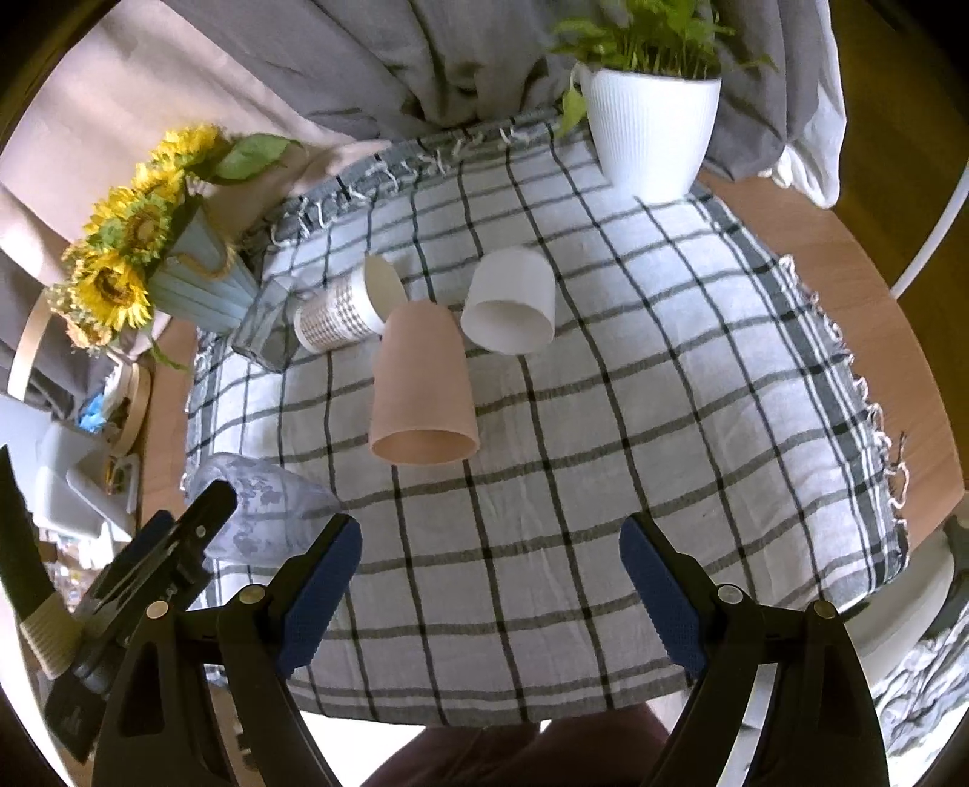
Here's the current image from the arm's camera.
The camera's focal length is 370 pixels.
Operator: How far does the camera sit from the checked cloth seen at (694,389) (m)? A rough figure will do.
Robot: I'd say 0.25 meters.
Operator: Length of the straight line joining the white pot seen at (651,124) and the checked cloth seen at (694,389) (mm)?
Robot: I get 236 millimeters.
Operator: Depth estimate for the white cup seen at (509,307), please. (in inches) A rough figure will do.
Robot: Roughly 10 inches from the viewpoint.
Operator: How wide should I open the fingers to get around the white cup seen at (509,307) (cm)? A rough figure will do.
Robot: 6 centimeters wide.
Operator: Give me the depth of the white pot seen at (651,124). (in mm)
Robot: It's roughly 228 millimeters from the lens.
